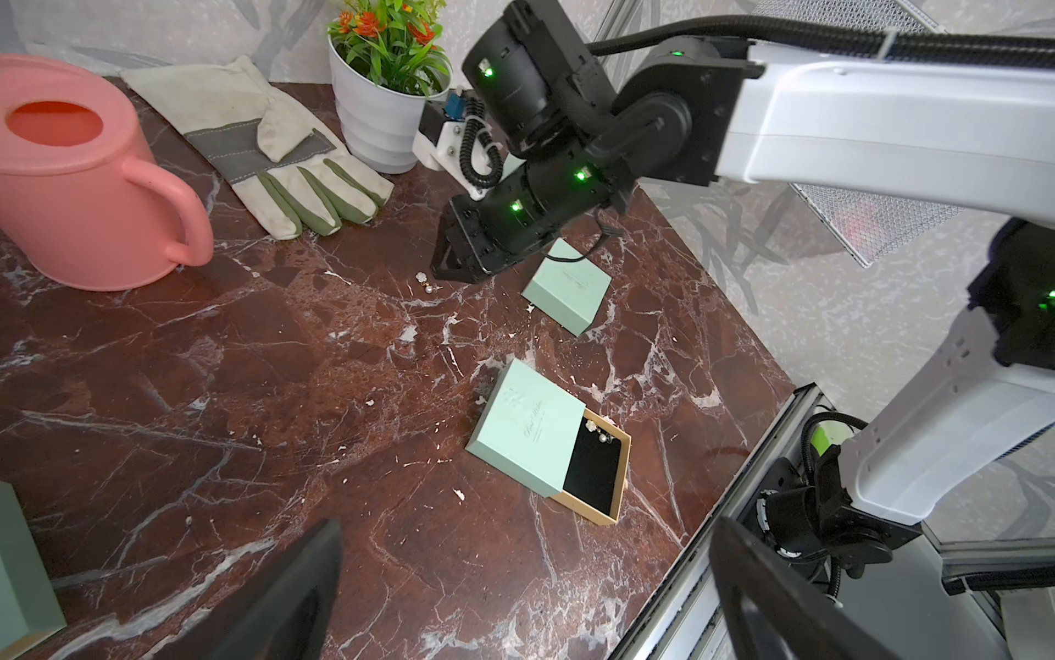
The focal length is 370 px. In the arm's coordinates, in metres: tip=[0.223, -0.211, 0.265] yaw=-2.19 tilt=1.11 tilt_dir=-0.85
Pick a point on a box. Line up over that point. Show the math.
Box: at (533, 436)
Spot straight below the gripper: (390, 577)
Offset right in the image ≈ 0.107 m
Offset up in the image ≈ 0.107 m
Image right, in the arm's axes = (cos(yaw), sin(yaw)) = (cos(-2.19), sin(-2.19)) = (-0.580, -0.814)
Image up, in the arm's axes = (-sin(yaw), cos(yaw)) = (0.814, -0.580)
Move = offset right × image right + offset up × image up = 0.107 × (-0.580, -0.814) + 0.107 × (0.814, -0.580) = (0.025, -0.149) m
New position = tip + move = (0.223, -0.211) + (0.025, -0.149) = (0.248, -0.360) m
Length of the move = √(0.025² + (-0.149)²) = 0.151 m
Already lined up (within 0.02 m)? 0.151 ≥ 0.02, so no
